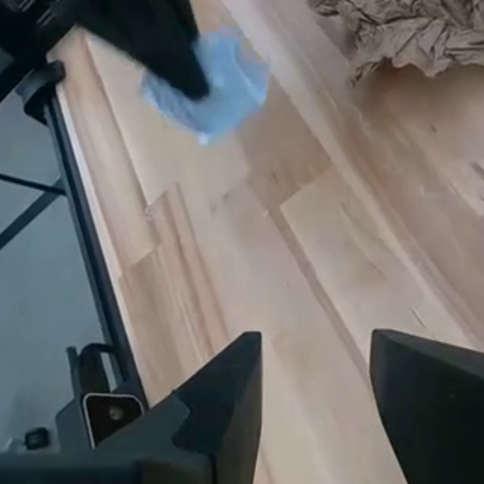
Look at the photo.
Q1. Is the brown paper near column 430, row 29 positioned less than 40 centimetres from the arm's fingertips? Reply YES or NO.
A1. YES

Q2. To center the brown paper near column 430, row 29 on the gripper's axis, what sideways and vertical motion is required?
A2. 7.6 centimetres to the right and 8.3 centimetres up

